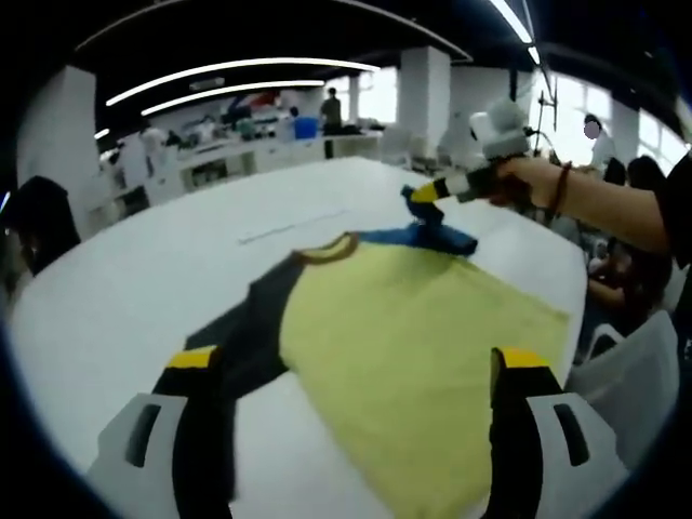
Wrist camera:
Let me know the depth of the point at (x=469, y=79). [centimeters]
334.1 centimeters.

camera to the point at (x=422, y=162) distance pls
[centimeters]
322.9 centimeters.

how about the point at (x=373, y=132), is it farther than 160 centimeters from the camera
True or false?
True.

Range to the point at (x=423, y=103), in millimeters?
3516 millimeters.

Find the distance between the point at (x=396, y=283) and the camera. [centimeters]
33.2 centimeters.

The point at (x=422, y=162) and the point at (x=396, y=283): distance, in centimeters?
337.7 centimeters.

